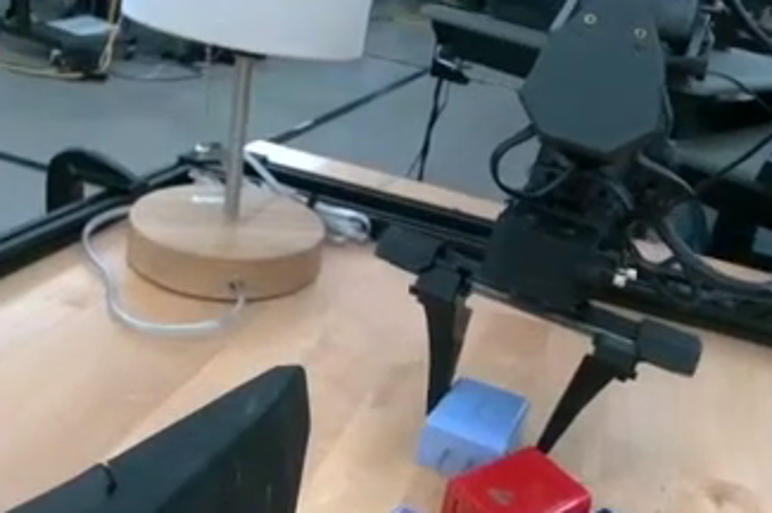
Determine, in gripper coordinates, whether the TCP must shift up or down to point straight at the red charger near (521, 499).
down
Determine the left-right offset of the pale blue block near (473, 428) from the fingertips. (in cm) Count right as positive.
-1
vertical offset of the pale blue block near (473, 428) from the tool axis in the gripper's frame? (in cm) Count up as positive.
-16
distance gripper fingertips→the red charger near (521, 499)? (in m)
0.26
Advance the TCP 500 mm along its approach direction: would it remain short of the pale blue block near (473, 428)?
No.
